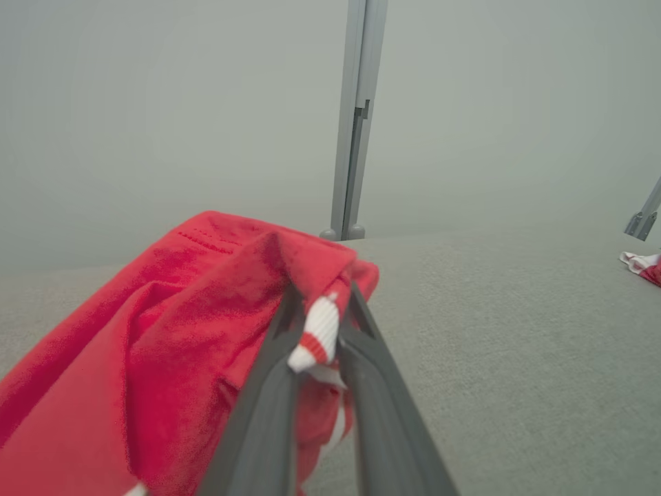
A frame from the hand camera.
What distance is the point at (596, 251) from the camera at? ~46.9 cm
Tell me the distance between the camera and the point at (44, 191). ~54.8 cm
How far away from the viewer does the point at (421, 58) sit? ~63.9 cm
Where along the depth axis is the point at (353, 80), counting from the camera? ~62.2 cm
the depth at the point at (295, 147)? ~64.5 cm
